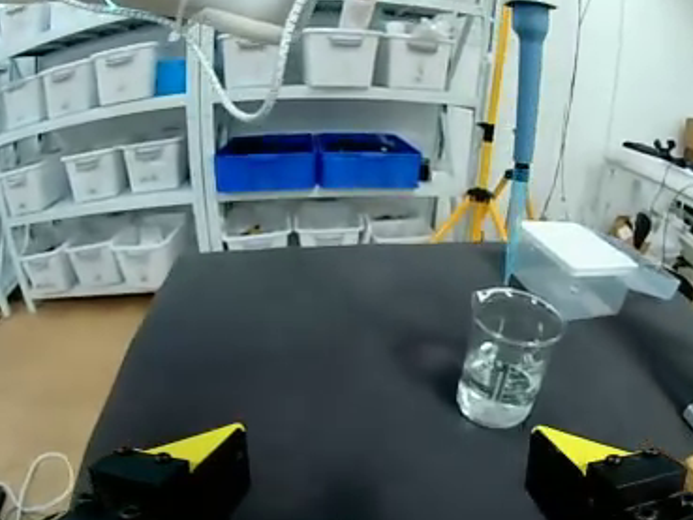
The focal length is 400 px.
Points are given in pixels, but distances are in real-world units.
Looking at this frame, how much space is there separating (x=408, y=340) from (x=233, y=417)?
166 millimetres

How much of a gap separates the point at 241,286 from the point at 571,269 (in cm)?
34.9

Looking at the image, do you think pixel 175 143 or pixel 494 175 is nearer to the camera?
pixel 175 143

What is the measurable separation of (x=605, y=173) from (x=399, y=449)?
251.0 cm

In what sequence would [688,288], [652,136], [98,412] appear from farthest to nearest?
[652,136]
[688,288]
[98,412]

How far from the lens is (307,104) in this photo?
6.540 ft

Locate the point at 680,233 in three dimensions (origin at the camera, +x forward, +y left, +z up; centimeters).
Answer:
(207.6, -234.8, 25.0)

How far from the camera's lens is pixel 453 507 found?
193mm

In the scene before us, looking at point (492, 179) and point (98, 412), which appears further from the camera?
point (492, 179)

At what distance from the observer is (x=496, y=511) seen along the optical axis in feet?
0.612

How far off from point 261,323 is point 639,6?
3.116 metres

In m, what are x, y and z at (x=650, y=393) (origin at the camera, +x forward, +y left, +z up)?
(0.259, -0.266, -0.114)

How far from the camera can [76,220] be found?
1820 millimetres

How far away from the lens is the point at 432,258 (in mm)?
500

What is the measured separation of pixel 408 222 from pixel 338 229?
1.353 ft

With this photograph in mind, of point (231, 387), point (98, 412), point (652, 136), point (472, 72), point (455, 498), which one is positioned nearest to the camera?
point (455, 498)

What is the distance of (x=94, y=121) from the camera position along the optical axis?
5.878 feet

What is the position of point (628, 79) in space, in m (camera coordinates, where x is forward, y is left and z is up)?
(2.010, -1.870, 1.306)

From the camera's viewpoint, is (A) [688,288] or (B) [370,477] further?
(A) [688,288]

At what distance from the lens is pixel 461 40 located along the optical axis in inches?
67.99

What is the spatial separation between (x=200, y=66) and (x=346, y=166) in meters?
0.736

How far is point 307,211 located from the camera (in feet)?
6.352

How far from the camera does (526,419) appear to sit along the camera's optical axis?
0.252 metres
